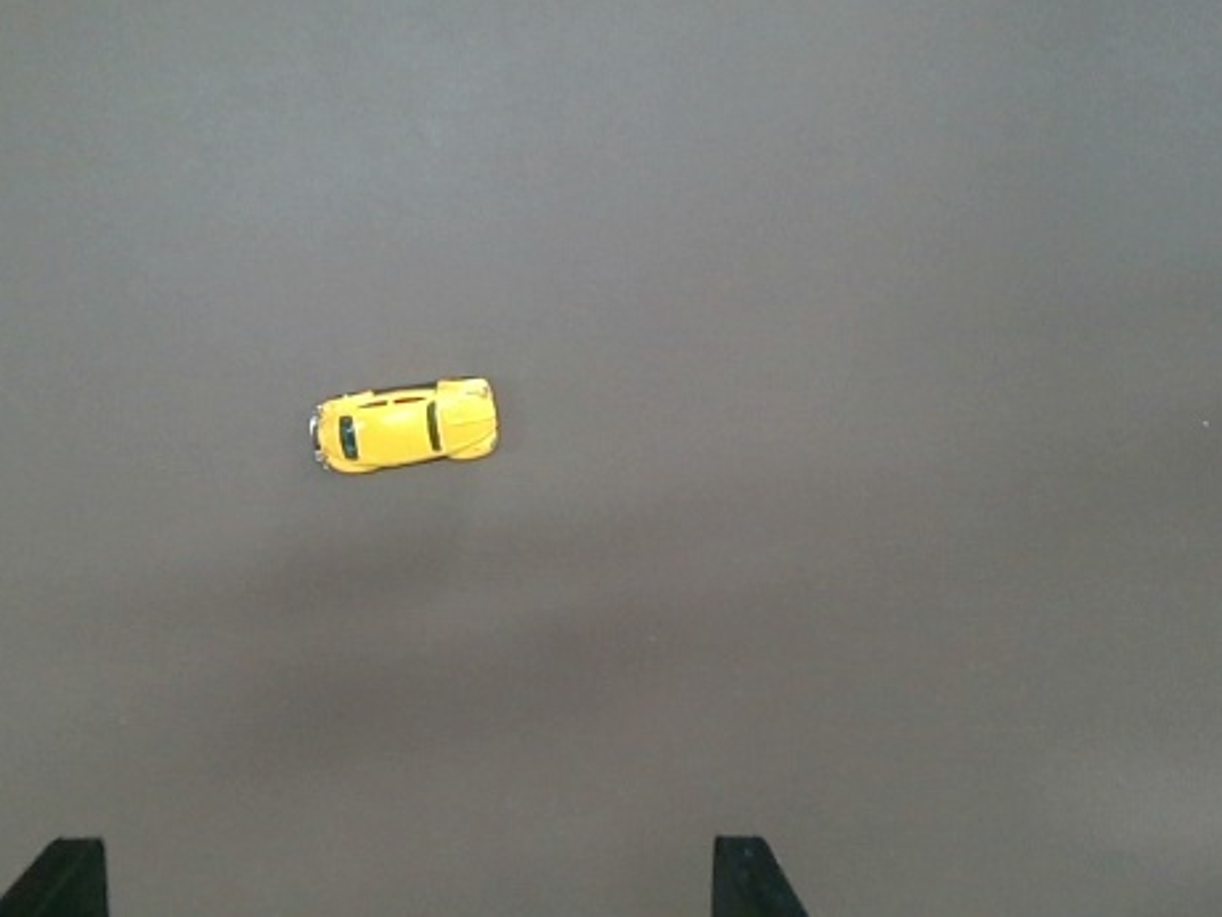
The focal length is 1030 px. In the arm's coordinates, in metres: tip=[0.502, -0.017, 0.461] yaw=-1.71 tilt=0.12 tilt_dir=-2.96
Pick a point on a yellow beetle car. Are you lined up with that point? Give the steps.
Yellow beetle car: at (401, 425)
Going straight down, the gripper lands at: (429, 416)
Error right in the picture ≈ -0.016 m
Error up in the picture ≈ -0.004 m
Picture right, in the arm's axes = (cos(yaw), sin(yaw)) = (cos(-1.71), sin(-1.71)) = (-0.139, -0.990)
Picture up, in the arm's axes = (-sin(yaw), cos(yaw)) = (0.990, -0.139)
Move = error right × picture right + error up × picture up = -0.016 × (-0.139, -0.990) + (-0.004) × (0.990, -0.139) = (-0.002, 0.016) m
Goal = tip + move = (0.502, -0.017) + (-0.002, 0.016) = (0.500, -0.001) m
Distance to move = √((-0.002)² + 0.016²) = 0.016 m
Lined up (within 0.02 m)? 0.016 < 0.02, so yes
